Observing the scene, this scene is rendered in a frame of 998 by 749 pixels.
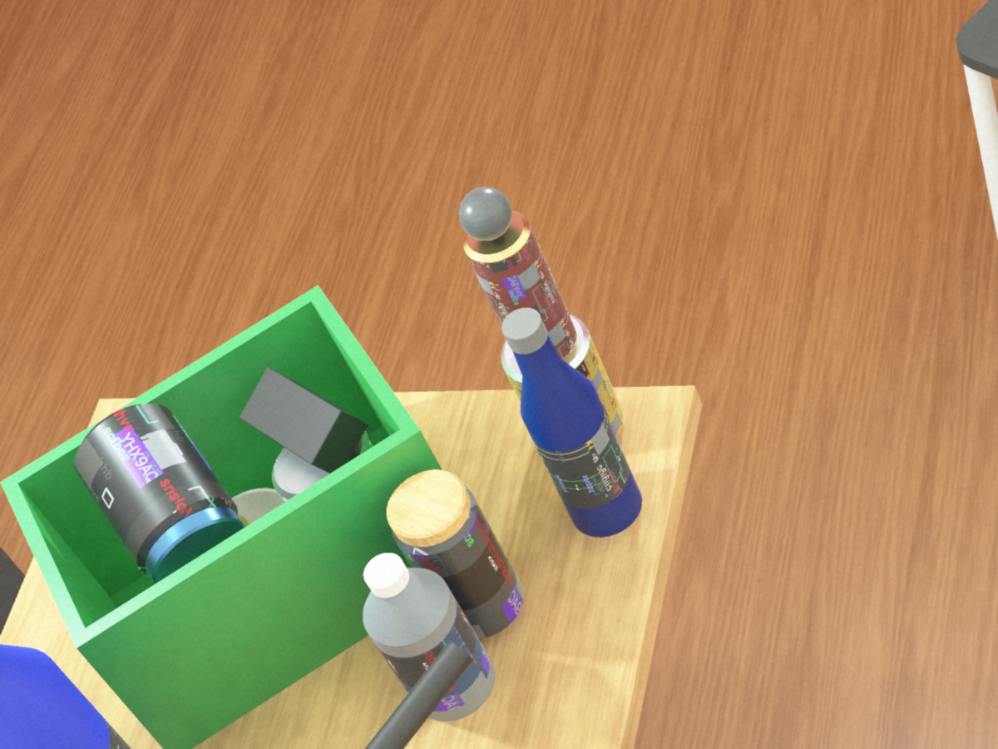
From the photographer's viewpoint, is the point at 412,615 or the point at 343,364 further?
the point at 343,364

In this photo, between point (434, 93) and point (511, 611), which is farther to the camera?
point (434, 93)

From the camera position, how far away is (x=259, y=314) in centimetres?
319.2

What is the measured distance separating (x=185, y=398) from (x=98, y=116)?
210.1cm

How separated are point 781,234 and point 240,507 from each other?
145.3cm

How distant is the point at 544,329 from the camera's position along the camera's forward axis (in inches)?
58.58

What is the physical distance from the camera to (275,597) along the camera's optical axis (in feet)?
5.150

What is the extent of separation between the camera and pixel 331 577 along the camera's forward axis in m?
1.585

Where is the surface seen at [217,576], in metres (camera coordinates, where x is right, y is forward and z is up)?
(-0.210, 1.527, -0.151)

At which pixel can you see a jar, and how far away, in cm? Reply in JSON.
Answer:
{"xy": [155, 488], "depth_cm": 153.6}

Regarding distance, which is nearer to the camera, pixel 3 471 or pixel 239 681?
pixel 239 681

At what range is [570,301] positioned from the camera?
2999 millimetres

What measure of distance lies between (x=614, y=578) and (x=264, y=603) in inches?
10.77

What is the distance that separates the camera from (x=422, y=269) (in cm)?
314.1

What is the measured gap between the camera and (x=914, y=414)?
2674 millimetres

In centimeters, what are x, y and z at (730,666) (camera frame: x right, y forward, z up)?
(28.5, 251.9, -35.9)

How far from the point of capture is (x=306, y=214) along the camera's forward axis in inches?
130.25

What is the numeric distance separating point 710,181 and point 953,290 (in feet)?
1.465
